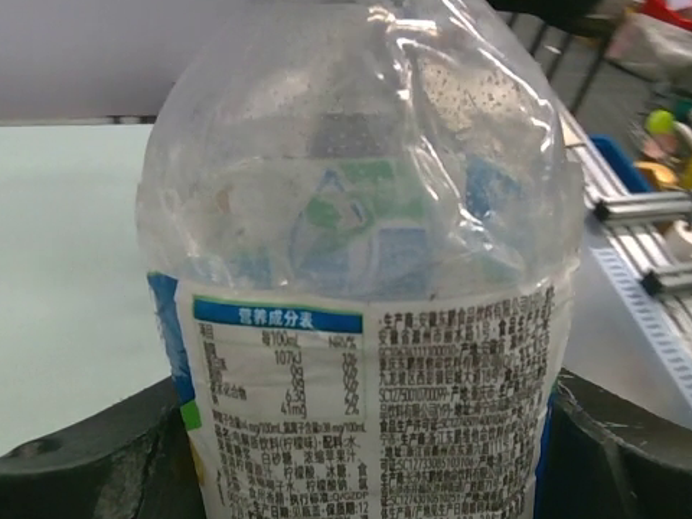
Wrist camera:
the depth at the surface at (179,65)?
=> approximately 73.6 centimetres
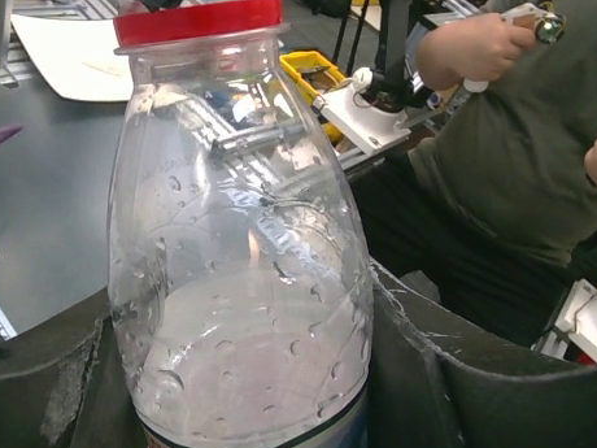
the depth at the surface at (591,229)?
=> approximately 91.4 centimetres
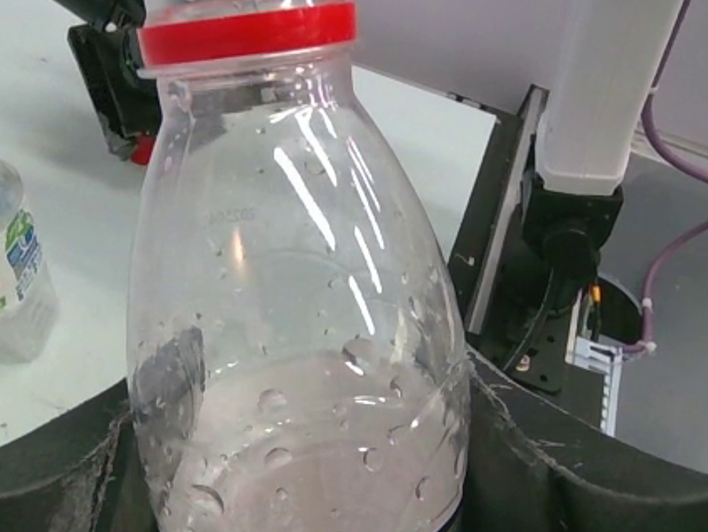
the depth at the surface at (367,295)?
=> approximately 9.0 centimetres
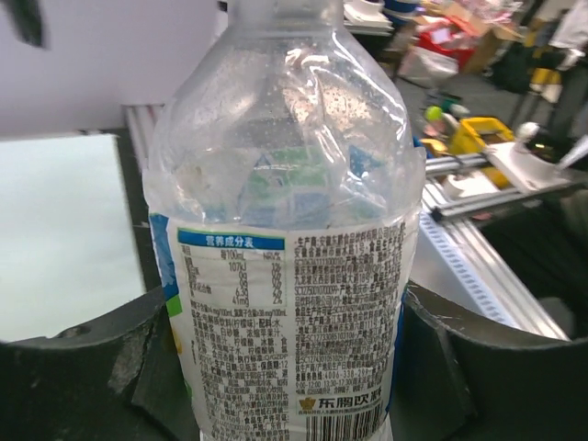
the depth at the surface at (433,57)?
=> approximately 317.4 centimetres
